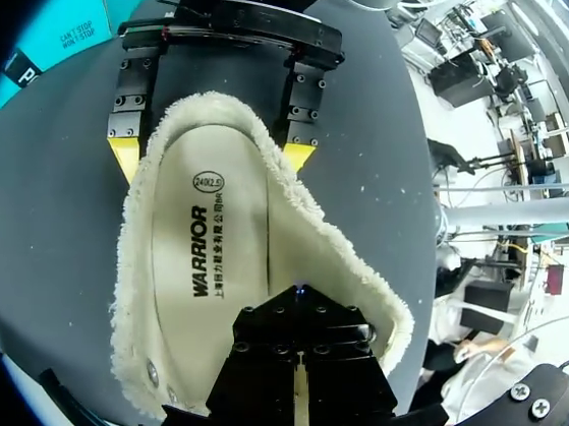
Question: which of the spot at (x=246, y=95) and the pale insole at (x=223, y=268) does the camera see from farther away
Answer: The spot at (x=246, y=95), it's more distant.

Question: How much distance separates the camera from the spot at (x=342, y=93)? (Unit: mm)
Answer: I'd estimate 180 millimetres.

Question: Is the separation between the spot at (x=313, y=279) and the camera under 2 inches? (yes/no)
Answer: No

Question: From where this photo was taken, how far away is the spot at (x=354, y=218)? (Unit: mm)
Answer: About 173 millimetres.

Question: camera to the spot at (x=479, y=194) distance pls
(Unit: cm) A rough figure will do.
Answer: Roughly 132 centimetres.

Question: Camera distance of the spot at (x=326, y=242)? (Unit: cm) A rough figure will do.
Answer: It's roughly 9 centimetres from the lens.

